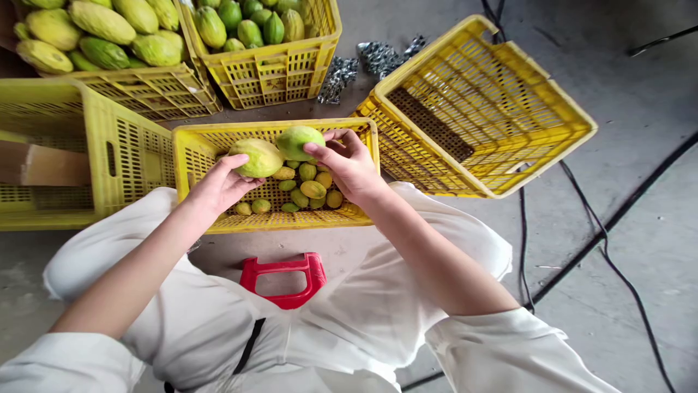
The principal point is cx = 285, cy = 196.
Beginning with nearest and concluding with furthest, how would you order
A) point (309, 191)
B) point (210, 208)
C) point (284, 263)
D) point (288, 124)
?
point (210, 208) < point (288, 124) < point (309, 191) < point (284, 263)

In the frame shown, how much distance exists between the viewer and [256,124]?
1.326ft

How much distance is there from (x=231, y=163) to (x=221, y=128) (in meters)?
0.284

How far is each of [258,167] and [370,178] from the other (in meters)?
0.131

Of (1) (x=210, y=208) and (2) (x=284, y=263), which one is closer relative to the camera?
(1) (x=210, y=208)

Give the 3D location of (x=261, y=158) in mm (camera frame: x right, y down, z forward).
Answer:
(-30, -62, 208)

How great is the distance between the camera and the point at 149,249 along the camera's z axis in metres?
0.204

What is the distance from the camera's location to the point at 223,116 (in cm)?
65.5

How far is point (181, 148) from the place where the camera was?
0.425 m

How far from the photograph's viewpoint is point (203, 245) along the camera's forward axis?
70.8 cm

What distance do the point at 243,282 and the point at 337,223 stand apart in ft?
1.356

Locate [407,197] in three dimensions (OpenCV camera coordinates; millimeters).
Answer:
(270, 1, 376)

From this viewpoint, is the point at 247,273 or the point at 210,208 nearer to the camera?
the point at 210,208

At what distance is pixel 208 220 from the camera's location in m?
0.225

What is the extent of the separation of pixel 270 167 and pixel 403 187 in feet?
1.274

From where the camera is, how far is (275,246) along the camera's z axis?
68.8 cm

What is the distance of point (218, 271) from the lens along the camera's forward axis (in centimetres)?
72.2

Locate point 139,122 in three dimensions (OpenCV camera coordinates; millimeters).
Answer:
(-423, -286, 491)

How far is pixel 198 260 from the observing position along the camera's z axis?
716mm

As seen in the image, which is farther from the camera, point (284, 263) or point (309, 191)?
point (284, 263)

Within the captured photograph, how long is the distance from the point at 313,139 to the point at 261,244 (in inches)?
24.39

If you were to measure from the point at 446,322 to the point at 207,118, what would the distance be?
891 millimetres

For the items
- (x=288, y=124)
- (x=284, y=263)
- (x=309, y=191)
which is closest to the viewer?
(x=288, y=124)
